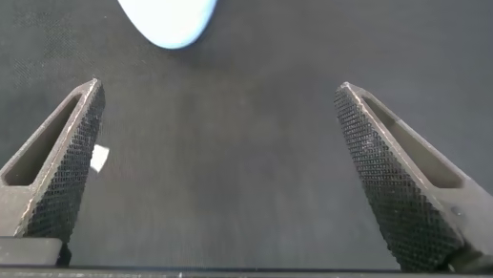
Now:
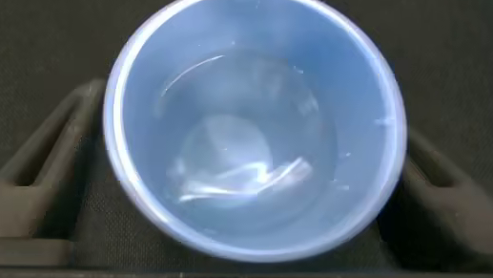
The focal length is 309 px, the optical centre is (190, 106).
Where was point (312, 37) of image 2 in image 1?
out of view
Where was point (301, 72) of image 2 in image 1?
out of view
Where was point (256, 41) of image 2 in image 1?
out of view
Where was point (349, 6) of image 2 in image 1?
out of view
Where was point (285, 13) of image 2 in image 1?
out of view
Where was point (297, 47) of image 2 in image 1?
out of view
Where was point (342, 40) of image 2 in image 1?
out of view
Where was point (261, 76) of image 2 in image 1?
out of view
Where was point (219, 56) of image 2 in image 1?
out of view
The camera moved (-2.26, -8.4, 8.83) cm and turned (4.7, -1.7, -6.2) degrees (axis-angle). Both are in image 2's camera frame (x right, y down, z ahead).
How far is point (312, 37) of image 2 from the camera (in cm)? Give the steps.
In image 1: out of view, so can't triangulate
Depth ≈ 8.9 cm
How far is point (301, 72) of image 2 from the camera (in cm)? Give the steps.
In image 1: out of view, so can't triangulate
Depth ≈ 9.8 cm
